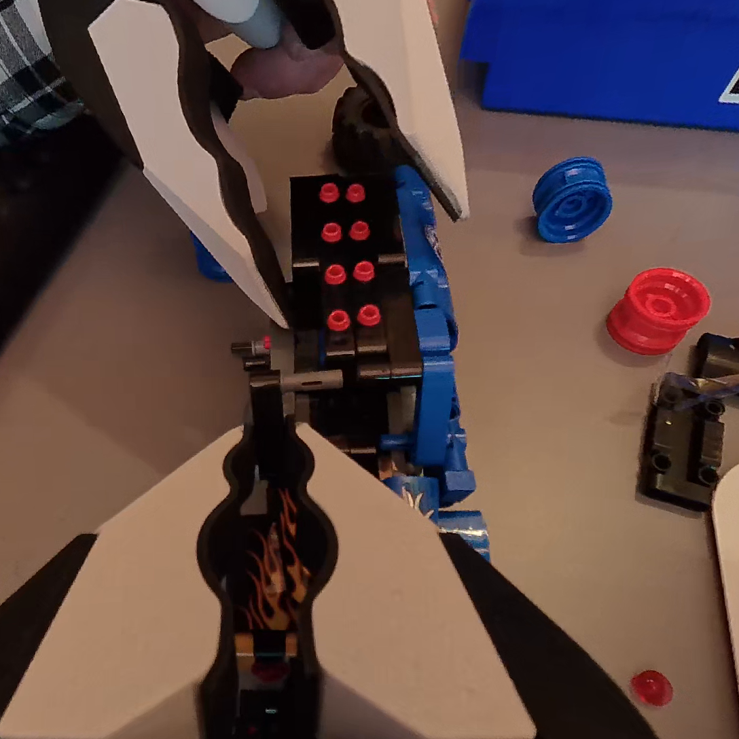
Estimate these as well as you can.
Q: Work out how far pixel (104, 666) is from the camera's viewpoint. Answer in a sentence.
A: Pixel (104, 666) appears at a camera distance of 59mm.
Q: Where along the depth axis is pixel (110, 671), counting from the camera? Answer in a sentence.
A: In this image, the depth of pixel (110, 671) is roughly 59mm.
Q: Does the camera see pixel (406, 623) from a shorter distance than pixel (209, 104)?
A: yep
Q: Along the viewing direction, how far away is pixel (371, 248)? Answer in a sentence.
A: Pixel (371, 248) is at a depth of 169mm.
Q: What distance separates pixel (242, 697) from the camera? Answer in a sentence.
A: The estimated depth of pixel (242, 697) from the camera is 144mm.
